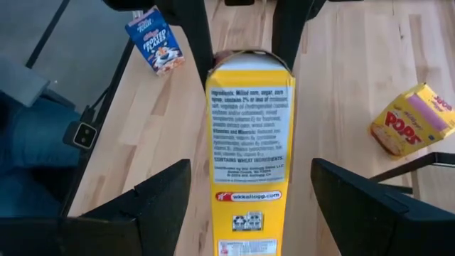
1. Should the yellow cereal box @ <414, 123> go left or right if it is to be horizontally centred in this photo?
left
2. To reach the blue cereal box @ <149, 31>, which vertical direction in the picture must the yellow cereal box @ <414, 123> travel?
up
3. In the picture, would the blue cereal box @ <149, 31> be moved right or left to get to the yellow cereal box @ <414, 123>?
right
